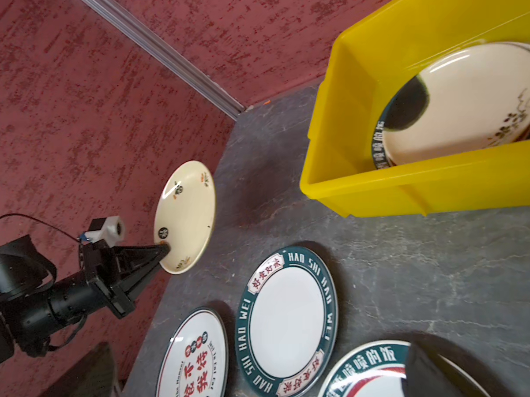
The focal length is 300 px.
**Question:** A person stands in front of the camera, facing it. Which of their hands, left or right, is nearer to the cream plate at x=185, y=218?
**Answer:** Right

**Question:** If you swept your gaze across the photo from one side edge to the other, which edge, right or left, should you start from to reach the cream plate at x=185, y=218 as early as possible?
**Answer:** Left

